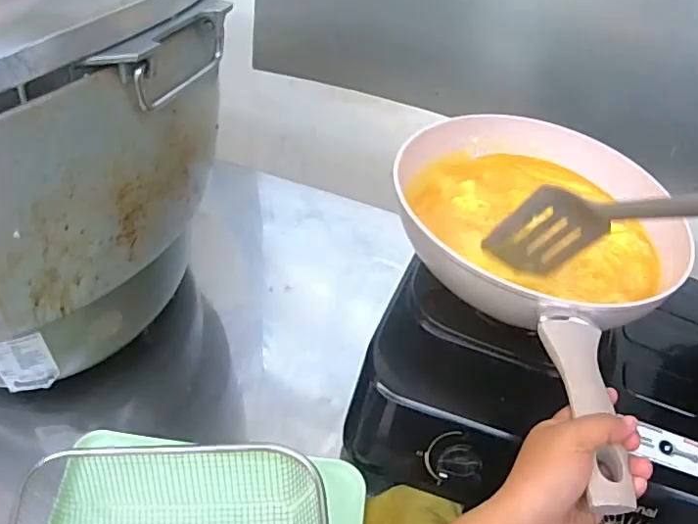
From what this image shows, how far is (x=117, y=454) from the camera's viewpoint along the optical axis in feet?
1.77

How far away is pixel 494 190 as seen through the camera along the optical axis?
64.8 centimetres

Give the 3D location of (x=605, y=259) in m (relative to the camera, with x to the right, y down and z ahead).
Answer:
(0.258, -0.009, 0.573)

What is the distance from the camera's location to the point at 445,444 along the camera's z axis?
0.53 meters

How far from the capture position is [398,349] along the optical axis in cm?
57.6

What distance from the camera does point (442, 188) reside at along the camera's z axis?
64.9 centimetres

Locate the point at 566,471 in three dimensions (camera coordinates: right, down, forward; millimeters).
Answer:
(123, 118, 311)

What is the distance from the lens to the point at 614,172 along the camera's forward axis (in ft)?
2.15

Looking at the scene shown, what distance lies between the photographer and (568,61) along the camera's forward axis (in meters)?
0.91

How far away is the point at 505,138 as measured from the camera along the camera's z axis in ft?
2.24

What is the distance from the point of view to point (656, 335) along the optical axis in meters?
0.63
